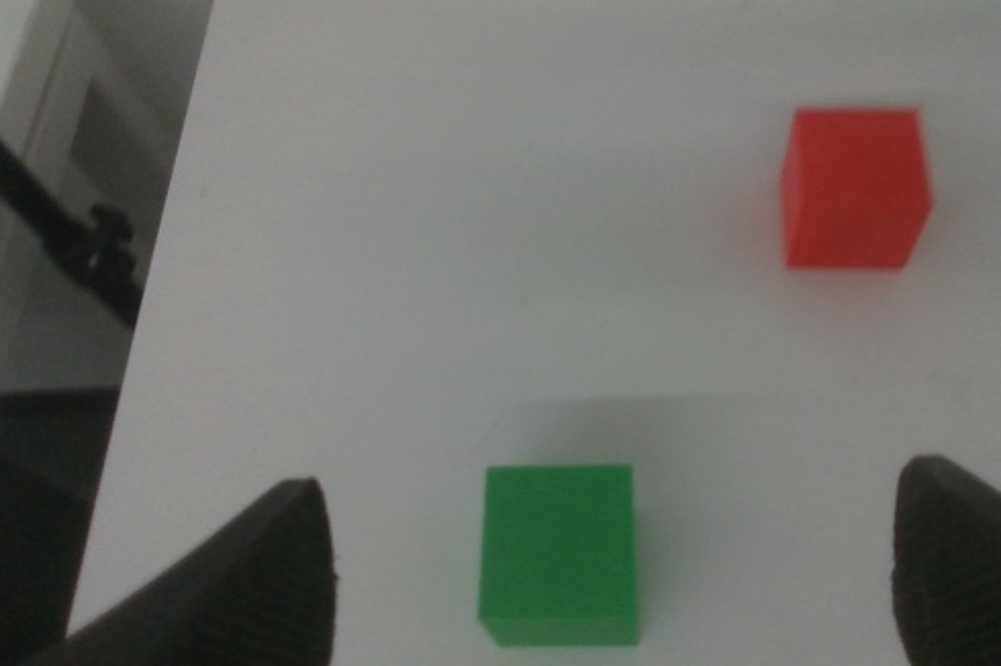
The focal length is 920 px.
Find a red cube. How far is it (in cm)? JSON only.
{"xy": [856, 184], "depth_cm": 36.1}
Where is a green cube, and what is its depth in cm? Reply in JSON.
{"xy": [556, 552], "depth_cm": 29.6}
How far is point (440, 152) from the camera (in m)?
0.453
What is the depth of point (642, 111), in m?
0.458
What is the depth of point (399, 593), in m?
0.346
